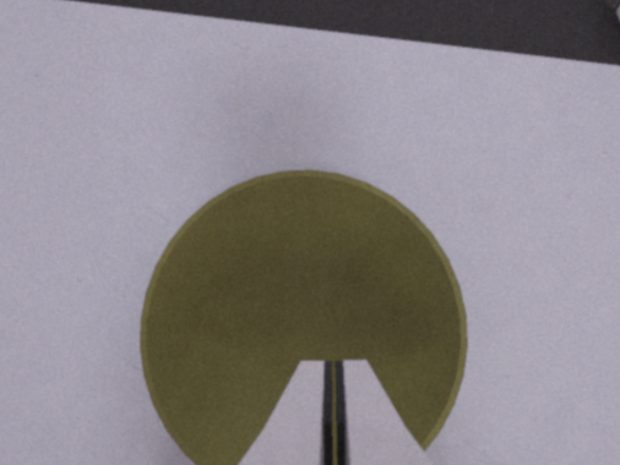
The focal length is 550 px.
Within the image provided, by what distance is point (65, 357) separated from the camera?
305mm

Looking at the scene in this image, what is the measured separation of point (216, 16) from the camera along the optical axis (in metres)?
0.315

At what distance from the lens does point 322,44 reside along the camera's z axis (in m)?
0.302

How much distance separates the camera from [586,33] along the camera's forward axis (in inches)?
11.15

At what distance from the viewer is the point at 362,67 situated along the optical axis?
0.976 ft

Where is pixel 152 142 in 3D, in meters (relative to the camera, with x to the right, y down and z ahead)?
(-0.087, -0.050, 0.311)

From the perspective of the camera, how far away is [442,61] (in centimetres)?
29.1

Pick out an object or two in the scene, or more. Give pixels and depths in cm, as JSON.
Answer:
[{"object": "bowl", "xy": [295, 302], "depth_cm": 28.6}]

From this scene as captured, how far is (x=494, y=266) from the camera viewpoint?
0.276 m

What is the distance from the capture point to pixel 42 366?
307 mm

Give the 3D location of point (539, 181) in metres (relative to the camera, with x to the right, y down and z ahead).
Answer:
(0.119, -0.026, 0.277)
